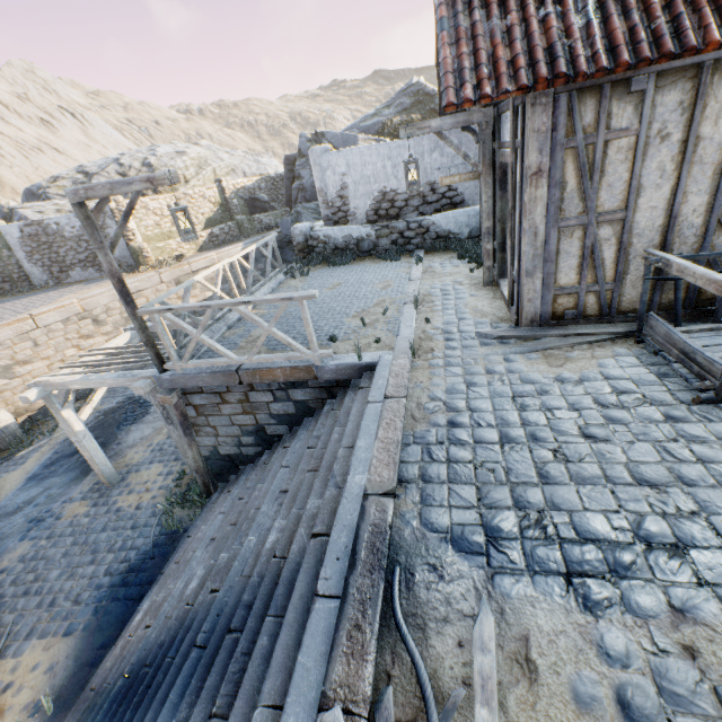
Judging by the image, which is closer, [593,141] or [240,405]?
[593,141]

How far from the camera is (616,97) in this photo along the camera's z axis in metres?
3.86

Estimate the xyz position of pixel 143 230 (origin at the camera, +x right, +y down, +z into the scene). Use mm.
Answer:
(-10603, -6362, 17625)

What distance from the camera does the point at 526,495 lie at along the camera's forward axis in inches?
116

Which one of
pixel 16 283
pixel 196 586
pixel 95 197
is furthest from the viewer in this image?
pixel 16 283

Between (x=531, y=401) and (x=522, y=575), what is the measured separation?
2.00m

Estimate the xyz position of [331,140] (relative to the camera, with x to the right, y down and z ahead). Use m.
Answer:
(-1.65, -12.17, 19.92)

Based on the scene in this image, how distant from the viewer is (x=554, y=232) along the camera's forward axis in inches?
180

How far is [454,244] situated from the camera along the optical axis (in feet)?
32.7

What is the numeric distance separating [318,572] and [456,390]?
249cm

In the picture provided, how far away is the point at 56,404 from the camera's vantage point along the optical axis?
783 centimetres

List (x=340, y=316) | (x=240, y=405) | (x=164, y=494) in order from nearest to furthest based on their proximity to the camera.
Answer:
(x=240, y=405)
(x=340, y=316)
(x=164, y=494)

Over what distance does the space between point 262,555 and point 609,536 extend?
3107 mm

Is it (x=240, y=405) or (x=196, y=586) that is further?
(x=240, y=405)

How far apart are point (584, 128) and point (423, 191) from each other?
674cm

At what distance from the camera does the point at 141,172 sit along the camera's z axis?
24.4 m

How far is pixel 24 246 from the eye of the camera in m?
17.2

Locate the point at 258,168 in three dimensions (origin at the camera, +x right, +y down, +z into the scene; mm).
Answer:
(-8042, -15152, 28438)

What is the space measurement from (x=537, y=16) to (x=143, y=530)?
1053cm

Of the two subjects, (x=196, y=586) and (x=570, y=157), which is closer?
(x=570, y=157)

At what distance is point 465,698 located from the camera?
194 centimetres

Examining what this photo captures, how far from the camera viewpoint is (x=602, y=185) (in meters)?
4.27

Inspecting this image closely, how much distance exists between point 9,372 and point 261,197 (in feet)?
51.0
